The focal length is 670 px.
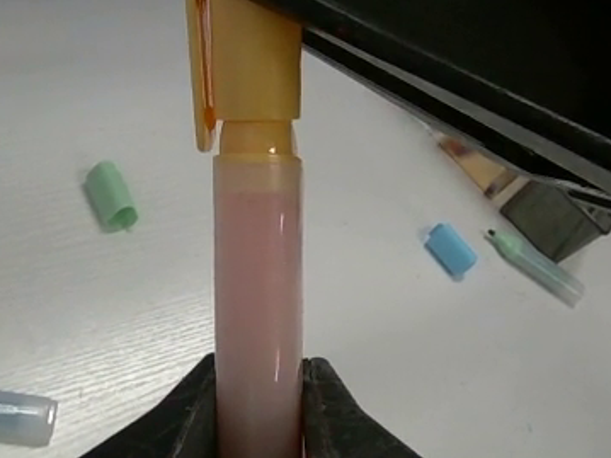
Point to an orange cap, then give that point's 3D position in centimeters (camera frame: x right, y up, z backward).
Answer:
(256, 57), at (-0.7, 2.6, -10.3)

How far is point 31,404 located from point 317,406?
289 mm

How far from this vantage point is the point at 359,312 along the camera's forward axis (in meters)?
0.489

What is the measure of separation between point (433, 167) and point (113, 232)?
0.305m

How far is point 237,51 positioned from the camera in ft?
0.337

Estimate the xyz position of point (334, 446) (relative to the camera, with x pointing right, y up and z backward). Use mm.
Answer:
(4, -30, -88)

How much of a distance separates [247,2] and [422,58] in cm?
2.8

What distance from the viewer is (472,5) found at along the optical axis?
0.090 meters

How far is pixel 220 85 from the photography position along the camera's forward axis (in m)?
0.105

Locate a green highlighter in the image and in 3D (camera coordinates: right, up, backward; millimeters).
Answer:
(536, 266), at (207, -34, -597)

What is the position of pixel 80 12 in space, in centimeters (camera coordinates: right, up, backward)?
(-17.4, 16.6, -52.8)

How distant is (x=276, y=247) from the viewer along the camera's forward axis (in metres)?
0.104

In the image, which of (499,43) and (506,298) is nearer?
(499,43)

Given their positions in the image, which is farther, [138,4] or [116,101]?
[138,4]

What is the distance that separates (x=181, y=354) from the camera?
1.348 ft

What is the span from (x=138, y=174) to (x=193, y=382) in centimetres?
37.4

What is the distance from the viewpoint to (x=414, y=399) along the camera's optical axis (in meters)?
0.468

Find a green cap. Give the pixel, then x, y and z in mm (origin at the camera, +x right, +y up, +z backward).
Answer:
(109, 194), at (-127, 21, -432)

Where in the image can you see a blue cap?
[448,251]

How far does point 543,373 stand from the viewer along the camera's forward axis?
0.537 metres
